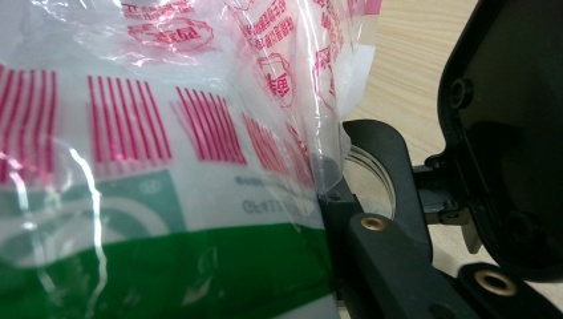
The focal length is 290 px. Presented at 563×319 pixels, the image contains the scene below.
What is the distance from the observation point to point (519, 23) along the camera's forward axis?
7.3cm

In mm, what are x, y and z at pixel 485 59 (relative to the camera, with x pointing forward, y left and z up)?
(86, -62, 30)

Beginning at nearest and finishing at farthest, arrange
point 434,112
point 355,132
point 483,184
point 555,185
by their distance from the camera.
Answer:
point 555,185 → point 483,184 → point 355,132 → point 434,112

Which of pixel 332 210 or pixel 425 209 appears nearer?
pixel 332 210

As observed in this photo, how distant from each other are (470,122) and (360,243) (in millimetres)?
62

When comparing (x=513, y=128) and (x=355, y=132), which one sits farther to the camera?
(x=355, y=132)

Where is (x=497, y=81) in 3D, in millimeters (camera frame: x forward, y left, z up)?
(82, -62, 22)

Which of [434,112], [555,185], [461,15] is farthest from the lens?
[461,15]

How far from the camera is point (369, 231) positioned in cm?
6.7

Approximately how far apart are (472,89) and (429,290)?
0.237ft

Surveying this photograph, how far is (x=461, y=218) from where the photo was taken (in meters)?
0.100

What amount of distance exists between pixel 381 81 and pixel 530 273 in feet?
0.700

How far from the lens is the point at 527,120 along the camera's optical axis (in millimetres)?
71

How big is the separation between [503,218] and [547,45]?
0.144ft

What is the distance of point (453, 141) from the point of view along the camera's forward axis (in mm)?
101

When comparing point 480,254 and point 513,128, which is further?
point 480,254

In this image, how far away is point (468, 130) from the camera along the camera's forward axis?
9.6 cm

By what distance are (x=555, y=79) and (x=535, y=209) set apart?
0.030 metres

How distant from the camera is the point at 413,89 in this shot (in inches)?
9.33

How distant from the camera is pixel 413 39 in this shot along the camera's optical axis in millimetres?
272

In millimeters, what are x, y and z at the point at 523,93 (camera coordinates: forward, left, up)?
(72, -61, 16)

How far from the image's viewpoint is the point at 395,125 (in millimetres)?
221
